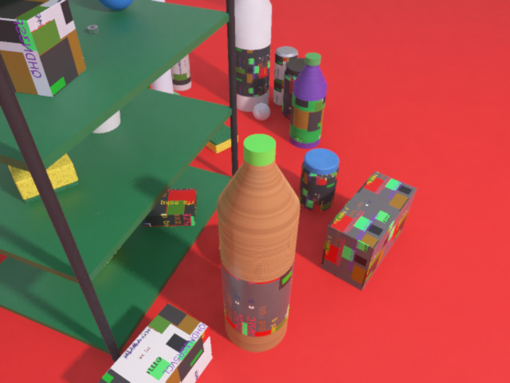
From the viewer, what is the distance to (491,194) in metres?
0.82

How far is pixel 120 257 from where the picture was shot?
680 mm

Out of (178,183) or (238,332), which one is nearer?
(238,332)

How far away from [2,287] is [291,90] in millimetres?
664

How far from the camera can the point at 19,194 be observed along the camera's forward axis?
0.56 meters

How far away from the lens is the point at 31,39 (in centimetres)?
39.4

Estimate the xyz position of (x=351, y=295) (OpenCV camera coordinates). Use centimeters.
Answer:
(14.6, 15.7, 64.3)

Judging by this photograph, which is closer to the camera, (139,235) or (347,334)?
(347,334)

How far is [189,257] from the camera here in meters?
0.69

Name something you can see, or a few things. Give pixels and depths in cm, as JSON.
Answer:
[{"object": "box", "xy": [366, 229], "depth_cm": 60.9}]

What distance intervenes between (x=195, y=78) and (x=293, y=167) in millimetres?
451

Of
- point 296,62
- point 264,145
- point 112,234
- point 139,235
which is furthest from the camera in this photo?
point 296,62

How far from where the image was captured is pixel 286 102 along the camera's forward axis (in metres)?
0.98

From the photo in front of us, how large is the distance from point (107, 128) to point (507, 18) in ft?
4.92

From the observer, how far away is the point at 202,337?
509 millimetres

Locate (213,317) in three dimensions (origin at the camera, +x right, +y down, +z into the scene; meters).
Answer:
(-0.060, 0.181, 0.612)

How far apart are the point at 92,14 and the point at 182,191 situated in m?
0.31

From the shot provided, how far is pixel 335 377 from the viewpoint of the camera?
54.9cm
